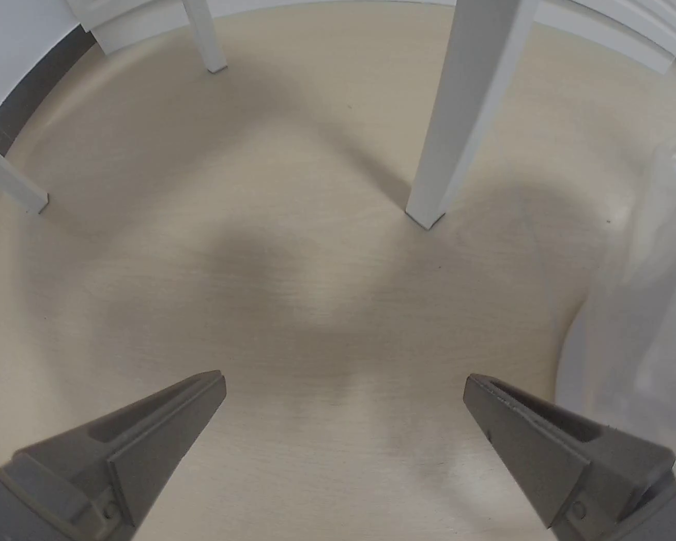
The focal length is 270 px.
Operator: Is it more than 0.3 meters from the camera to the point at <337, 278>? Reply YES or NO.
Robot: NO
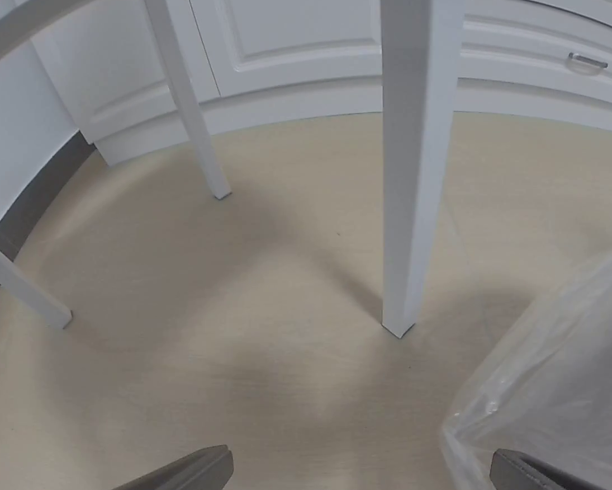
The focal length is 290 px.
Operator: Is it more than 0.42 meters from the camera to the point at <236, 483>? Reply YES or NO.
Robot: NO
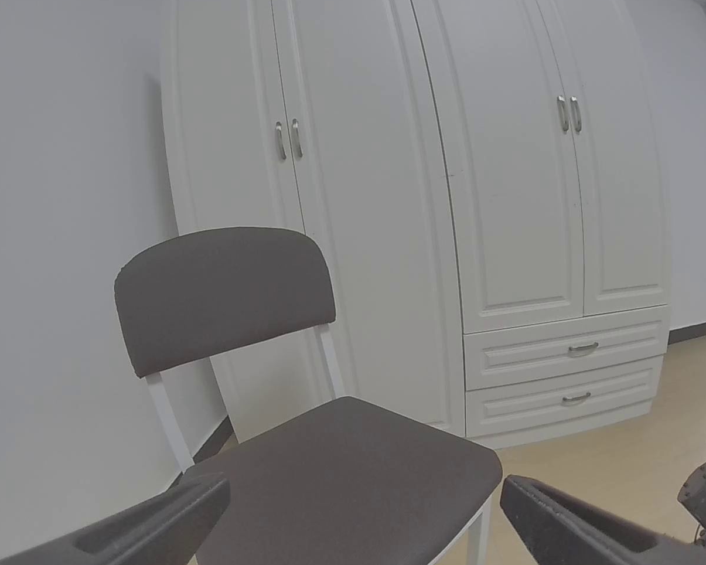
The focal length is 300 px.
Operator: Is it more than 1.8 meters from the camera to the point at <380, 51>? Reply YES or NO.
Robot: NO
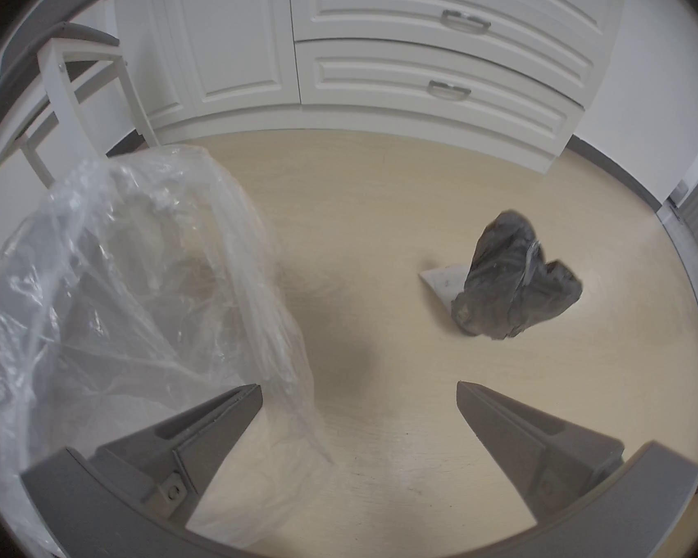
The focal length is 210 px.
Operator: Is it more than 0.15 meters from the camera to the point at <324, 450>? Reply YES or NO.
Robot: YES
